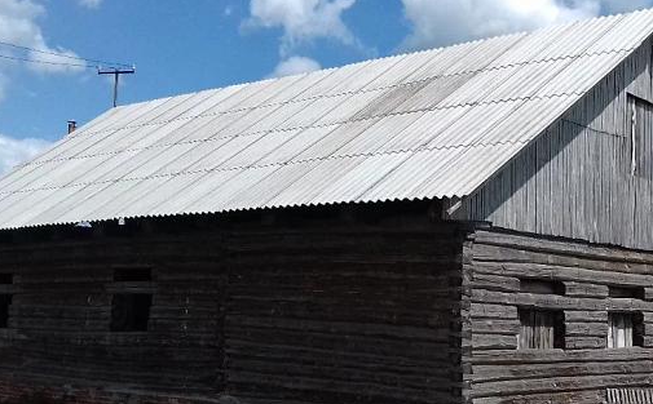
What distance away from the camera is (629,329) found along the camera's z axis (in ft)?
48.9

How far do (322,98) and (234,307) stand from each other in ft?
17.4

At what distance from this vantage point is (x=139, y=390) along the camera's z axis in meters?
15.6

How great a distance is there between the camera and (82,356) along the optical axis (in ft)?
55.0

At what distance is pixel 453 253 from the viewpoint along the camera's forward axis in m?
11.9

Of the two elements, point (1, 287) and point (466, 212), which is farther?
point (1, 287)

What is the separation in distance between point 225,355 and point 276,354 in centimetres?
102

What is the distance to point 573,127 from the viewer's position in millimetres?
13717

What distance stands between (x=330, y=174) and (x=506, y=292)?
112 inches

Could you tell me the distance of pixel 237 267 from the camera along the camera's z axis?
14383 mm

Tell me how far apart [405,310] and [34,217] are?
7.91 m

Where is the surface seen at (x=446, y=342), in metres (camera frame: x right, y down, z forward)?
(1.48, 1.74, 11.90)

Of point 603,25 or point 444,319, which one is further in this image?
point 603,25

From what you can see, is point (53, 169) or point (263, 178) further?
point (53, 169)

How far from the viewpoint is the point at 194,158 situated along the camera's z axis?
1742 centimetres

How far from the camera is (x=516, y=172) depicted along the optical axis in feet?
41.4

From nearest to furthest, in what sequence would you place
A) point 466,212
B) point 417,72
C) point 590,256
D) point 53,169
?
point 466,212 → point 590,256 → point 417,72 → point 53,169

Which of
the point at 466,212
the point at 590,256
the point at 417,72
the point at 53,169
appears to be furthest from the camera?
the point at 53,169

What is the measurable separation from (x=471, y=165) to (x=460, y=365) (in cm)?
245

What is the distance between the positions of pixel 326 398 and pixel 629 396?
4.79 m

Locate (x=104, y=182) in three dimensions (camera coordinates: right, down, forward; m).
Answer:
(-4.06, -0.35, 18.00)

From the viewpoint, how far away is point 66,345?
17122 millimetres

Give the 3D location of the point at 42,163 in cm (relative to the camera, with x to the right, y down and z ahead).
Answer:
(-630, -86, 2191)
